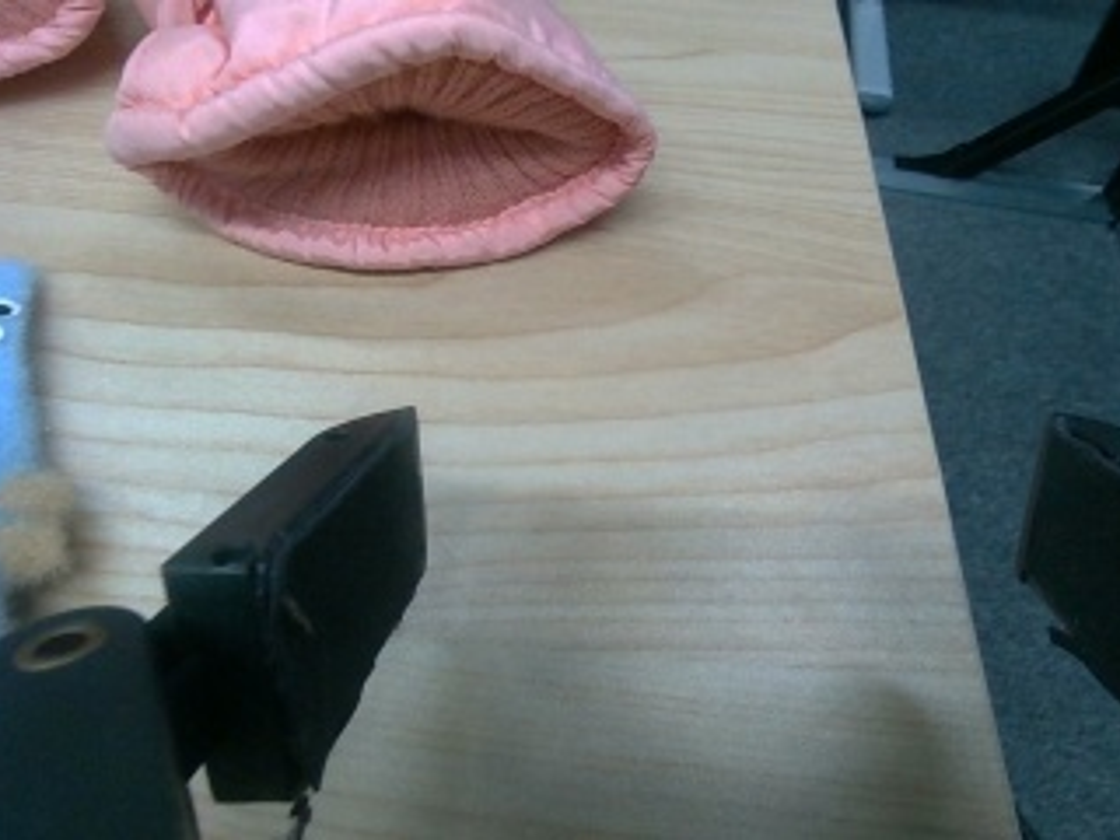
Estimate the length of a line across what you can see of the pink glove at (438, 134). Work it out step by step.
True size ≈ 9.9 cm
Endpoints: (110, 134), (652, 134)
Apparent size = 652 − 110 = 542 px
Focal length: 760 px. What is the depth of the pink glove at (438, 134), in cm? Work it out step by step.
Depth = focal length × true size ÷ apparent size = 760 × 9.9 ÷ 542 = 13.9 cm
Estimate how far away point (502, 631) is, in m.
0.115
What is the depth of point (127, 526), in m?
0.120
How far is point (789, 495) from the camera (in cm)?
13.4
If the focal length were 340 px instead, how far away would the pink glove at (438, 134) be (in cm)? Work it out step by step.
Depth = focal length × true size ÷ apparent size = 340 × 9.9 ÷ 542 = 6.2 cm
